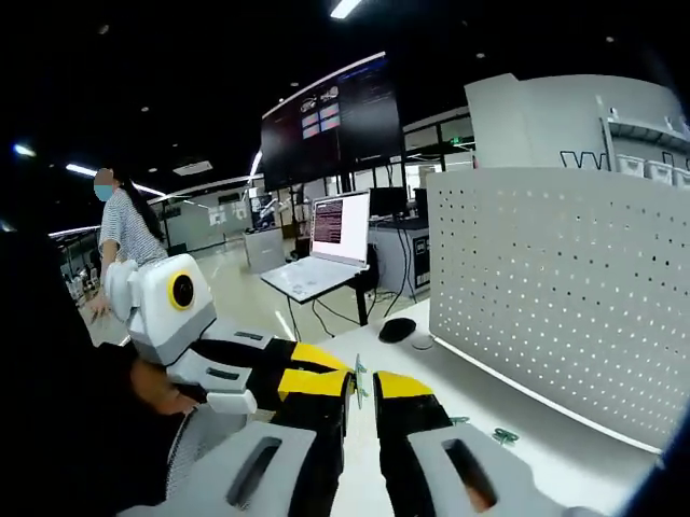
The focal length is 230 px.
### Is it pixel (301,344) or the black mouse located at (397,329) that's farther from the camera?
the black mouse located at (397,329)

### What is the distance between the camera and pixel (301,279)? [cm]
approx. 71.1 centimeters

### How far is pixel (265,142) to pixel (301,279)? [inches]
approx. 23.4 inches

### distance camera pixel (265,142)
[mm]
approx. 792 millimeters

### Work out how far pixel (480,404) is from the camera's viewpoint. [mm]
approx. 296 millimeters

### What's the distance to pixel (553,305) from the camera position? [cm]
approx. 23.7 centimeters

